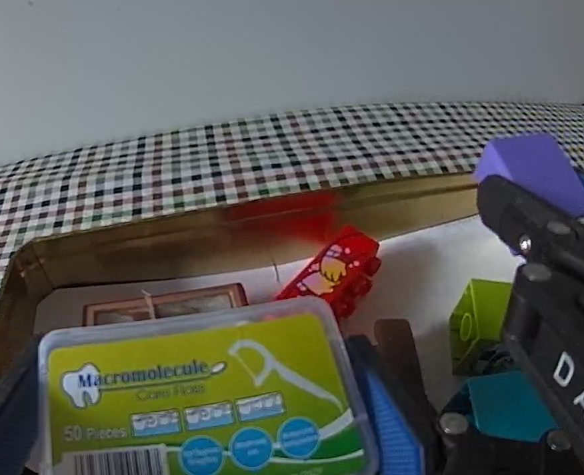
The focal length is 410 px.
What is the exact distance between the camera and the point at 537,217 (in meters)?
0.090

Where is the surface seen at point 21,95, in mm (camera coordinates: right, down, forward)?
(-300, -165, 371)

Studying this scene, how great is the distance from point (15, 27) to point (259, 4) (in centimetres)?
26.5

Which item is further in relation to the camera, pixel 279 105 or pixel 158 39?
pixel 279 105

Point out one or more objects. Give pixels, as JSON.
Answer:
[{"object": "clear plastic floss box", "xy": [205, 410]}, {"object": "red toy brick", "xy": [335, 277]}, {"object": "small brown-framed card", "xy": [165, 303]}]

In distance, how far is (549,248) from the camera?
8.8 centimetres

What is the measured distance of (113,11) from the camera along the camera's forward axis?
0.347 m

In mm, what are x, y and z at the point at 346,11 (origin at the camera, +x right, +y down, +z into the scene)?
(73, -251, 413)

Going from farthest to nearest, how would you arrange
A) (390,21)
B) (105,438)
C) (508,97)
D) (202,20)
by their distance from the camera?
(508,97) → (390,21) → (202,20) → (105,438)

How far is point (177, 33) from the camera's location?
38.4 cm

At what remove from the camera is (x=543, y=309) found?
3.66 inches

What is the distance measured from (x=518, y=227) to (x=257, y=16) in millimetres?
390

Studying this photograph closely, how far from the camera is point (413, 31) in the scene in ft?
1.473

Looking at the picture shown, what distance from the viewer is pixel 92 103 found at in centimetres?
40.6

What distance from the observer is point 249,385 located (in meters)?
0.087

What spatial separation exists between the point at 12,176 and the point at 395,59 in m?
0.469

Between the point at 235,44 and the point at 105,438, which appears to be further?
the point at 235,44

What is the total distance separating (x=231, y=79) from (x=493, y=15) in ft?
1.242
